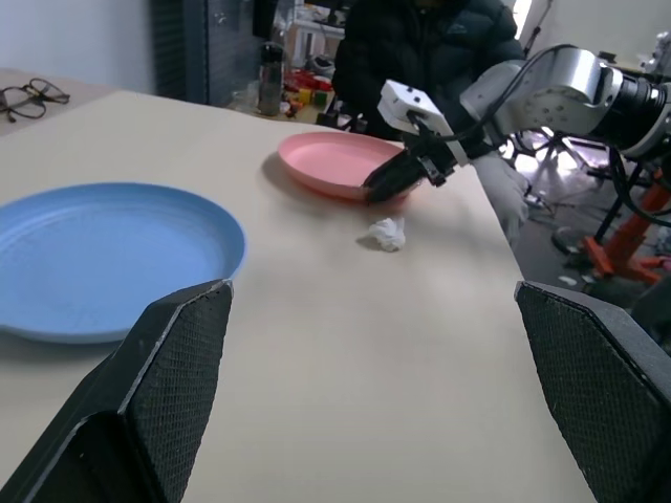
Query: Before I do anything, I need to know how wide the small white scrap at [385, 231] is.
Result: 0.038 metres
Query: Compute the depth of the dark jacket in camera coordinates.
Result: 1.028 metres
